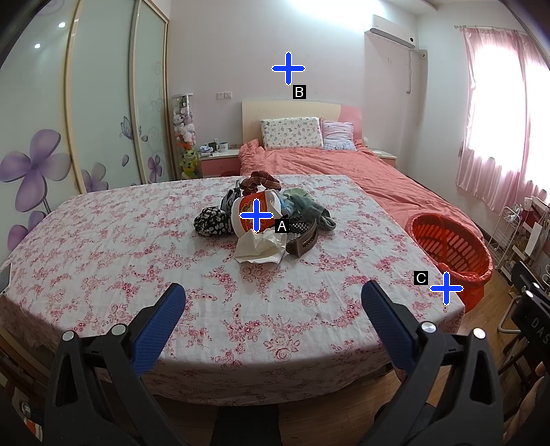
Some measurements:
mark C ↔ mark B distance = 262.2 cm
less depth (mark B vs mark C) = mark C
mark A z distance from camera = 35.6 cm
